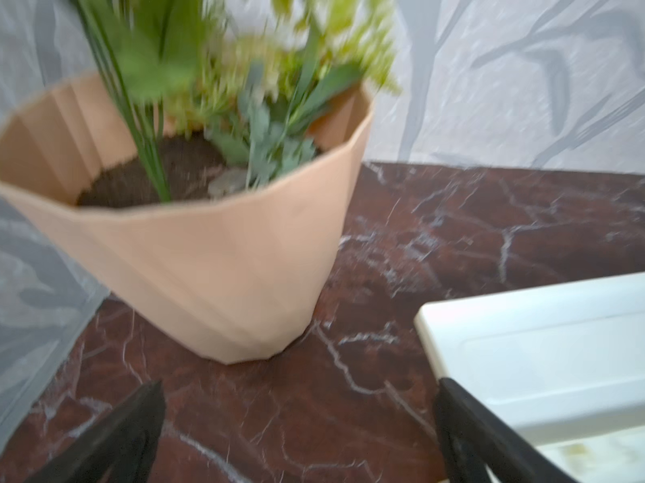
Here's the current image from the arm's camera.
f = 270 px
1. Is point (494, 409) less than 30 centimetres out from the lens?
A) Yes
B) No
A) Yes
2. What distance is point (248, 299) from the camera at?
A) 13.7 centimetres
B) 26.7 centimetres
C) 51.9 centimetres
A) 13.7 centimetres
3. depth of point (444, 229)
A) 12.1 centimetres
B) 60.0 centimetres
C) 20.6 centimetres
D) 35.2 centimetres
D) 35.2 centimetres
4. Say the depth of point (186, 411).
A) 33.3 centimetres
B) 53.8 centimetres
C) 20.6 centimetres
C) 20.6 centimetres
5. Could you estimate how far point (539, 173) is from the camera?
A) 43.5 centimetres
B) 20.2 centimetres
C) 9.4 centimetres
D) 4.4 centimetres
A) 43.5 centimetres
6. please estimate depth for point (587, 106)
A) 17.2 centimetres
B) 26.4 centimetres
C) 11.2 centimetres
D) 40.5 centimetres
D) 40.5 centimetres
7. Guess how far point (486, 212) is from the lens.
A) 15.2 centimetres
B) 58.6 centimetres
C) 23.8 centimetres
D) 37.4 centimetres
D) 37.4 centimetres
